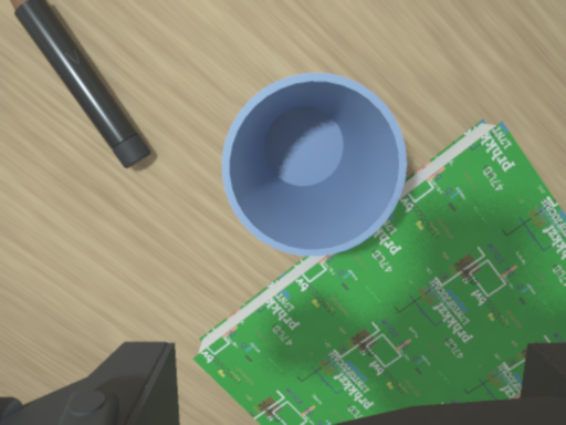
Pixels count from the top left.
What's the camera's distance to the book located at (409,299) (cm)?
24.7 cm
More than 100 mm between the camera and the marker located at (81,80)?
yep
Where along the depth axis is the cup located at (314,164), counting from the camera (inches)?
9.6 in
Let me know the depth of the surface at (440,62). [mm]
233 mm
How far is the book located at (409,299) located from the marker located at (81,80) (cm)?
21.9 cm
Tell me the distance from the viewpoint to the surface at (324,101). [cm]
20.5 cm
